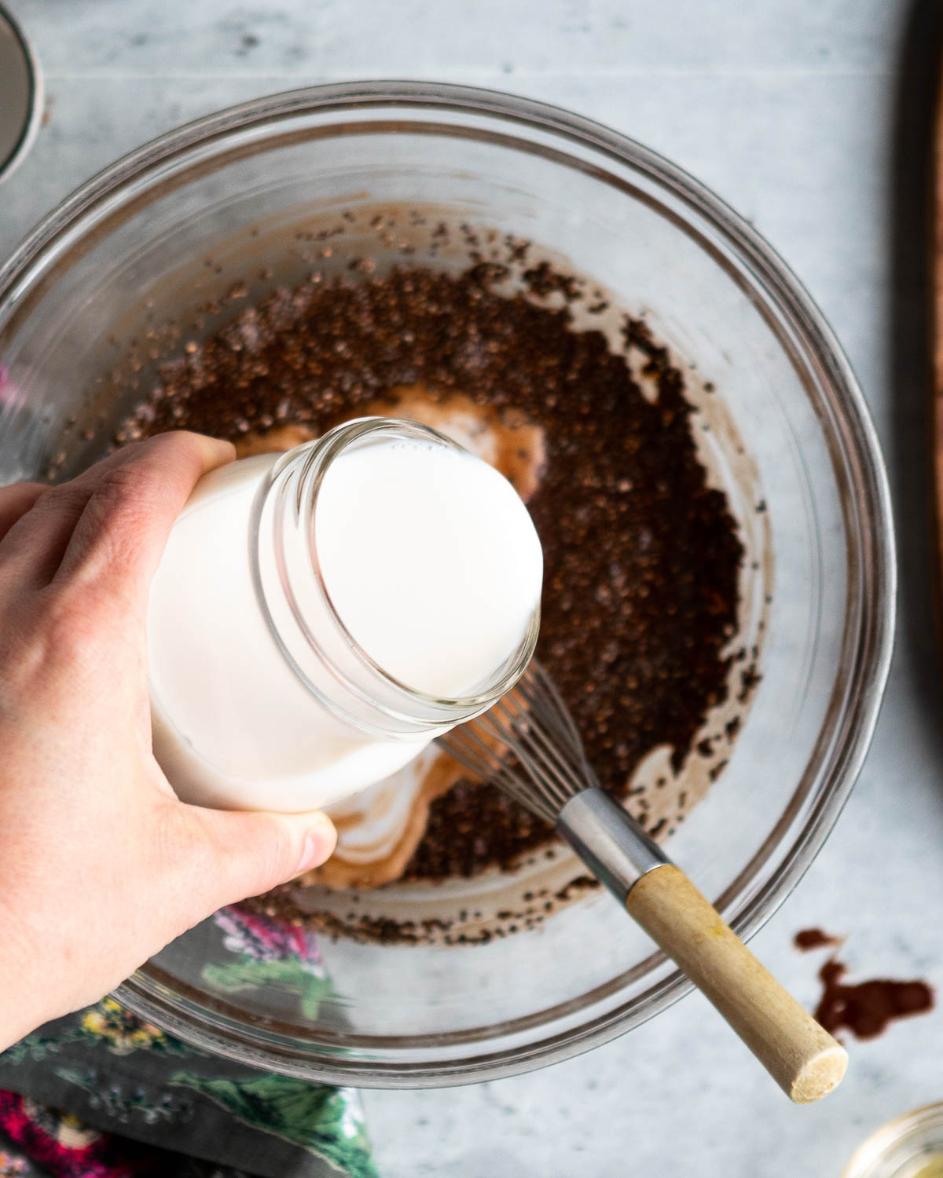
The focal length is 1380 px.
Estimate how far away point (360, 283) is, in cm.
49.7
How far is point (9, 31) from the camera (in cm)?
49.2
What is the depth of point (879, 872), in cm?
49.7
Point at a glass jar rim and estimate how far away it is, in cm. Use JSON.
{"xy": [308, 511], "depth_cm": 31.4}
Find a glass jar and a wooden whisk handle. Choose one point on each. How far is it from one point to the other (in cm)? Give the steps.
Glass jar: at (280, 645), depth ≈ 32.3 cm
Wooden whisk handle: at (737, 984), depth ≈ 33.9 cm
Difference in the image plane ≈ 13.9 cm
Depth difference = 33.9 − 32.3 = 1.6 cm
Straight-line distance = √(difference in the image plane² + depth difference²) = √(13.9² + 1.6²) = 14.0 cm
